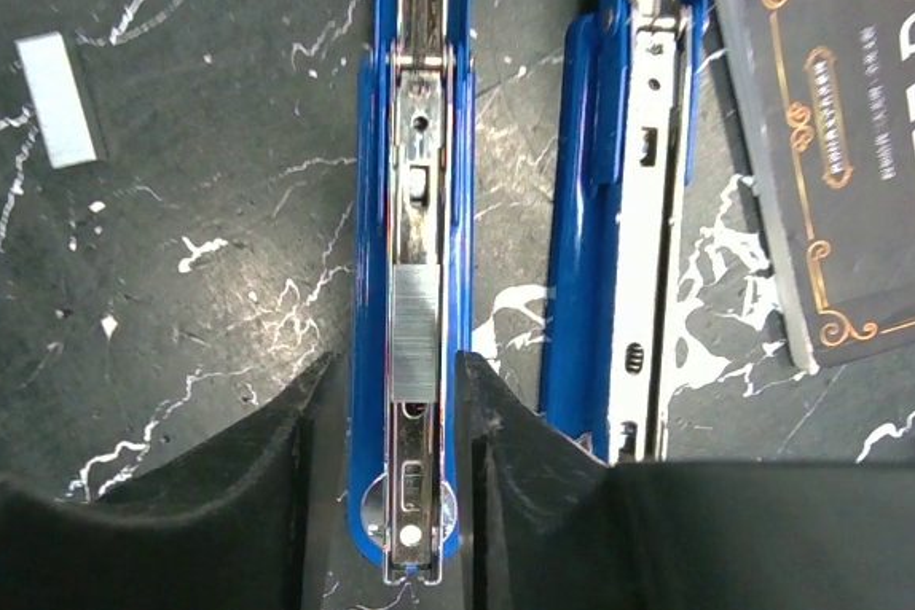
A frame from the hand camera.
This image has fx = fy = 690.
Should the end effector go left or right so it's aligned with the brown-covered book at <912, 5>? Answer in a sentence.
Relative to the gripper, the brown-covered book at <912, 5> is on the right.
How much more forward travel do the fingers need to be level with the brown-covered book at <912, 5> in centimeters? Answer in a sentence.
Moving straight along its axis, the tool tip reaches the level of the brown-covered book at <912, 5> after 9.4 centimeters.
